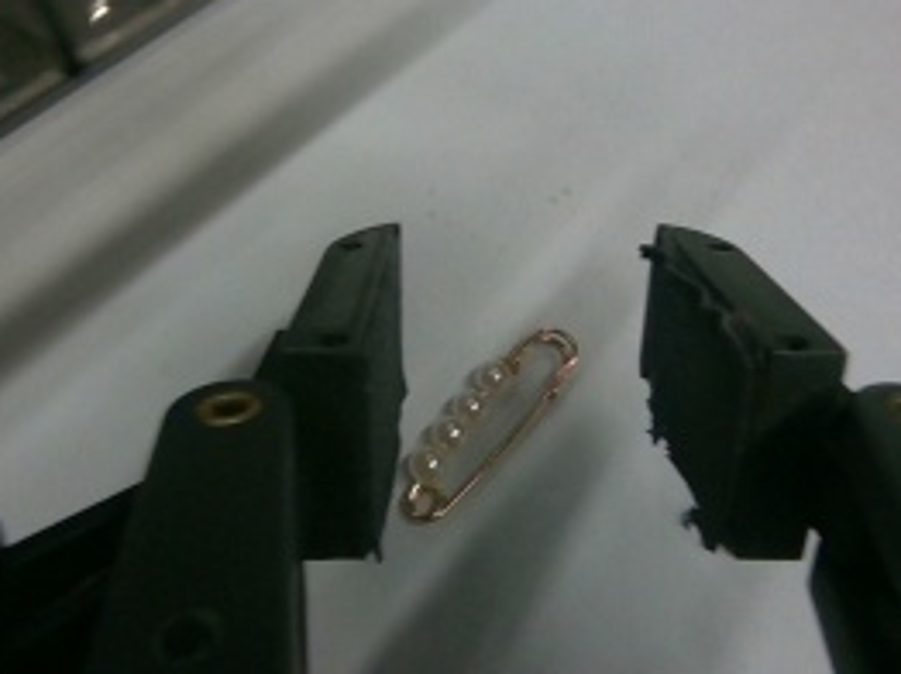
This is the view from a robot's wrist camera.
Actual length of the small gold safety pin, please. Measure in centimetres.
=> approx. 3.8 cm
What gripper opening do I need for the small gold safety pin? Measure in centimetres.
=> approx. 1.1 cm
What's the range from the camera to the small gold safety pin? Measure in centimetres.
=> approx. 11.0 cm
